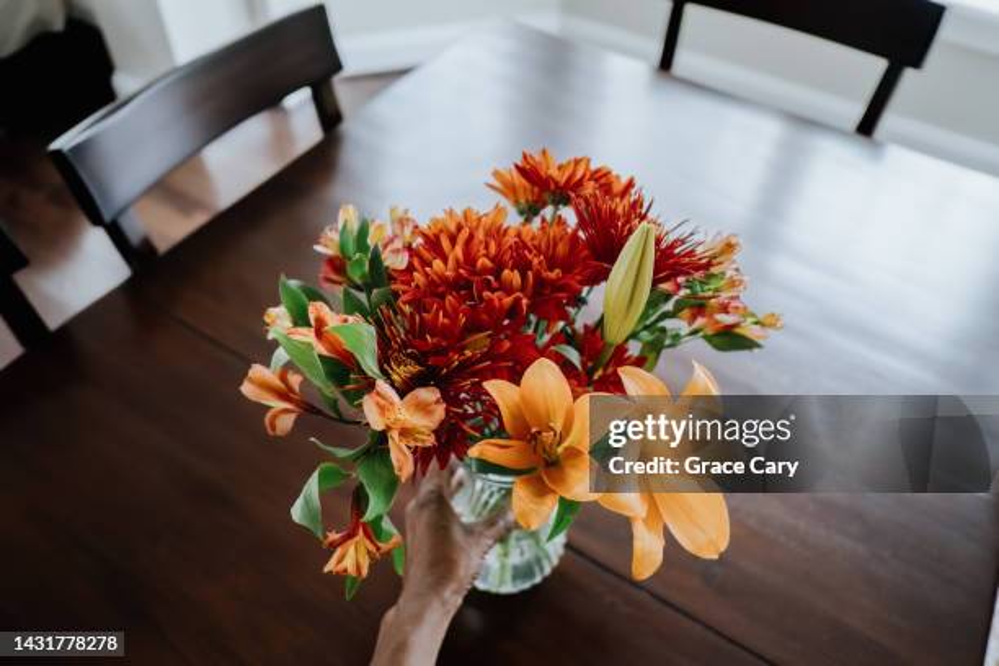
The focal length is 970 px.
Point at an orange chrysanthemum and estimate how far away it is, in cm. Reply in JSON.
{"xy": [554, 182], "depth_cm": 75.1}
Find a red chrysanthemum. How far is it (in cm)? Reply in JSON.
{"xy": [448, 374], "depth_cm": 63.3}
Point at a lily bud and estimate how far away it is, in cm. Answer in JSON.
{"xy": [629, 284], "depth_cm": 62.9}
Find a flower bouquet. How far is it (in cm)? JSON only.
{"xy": [497, 361], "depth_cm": 64.0}
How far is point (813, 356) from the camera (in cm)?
112.3
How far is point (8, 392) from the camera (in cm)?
109.4
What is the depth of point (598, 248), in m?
0.678
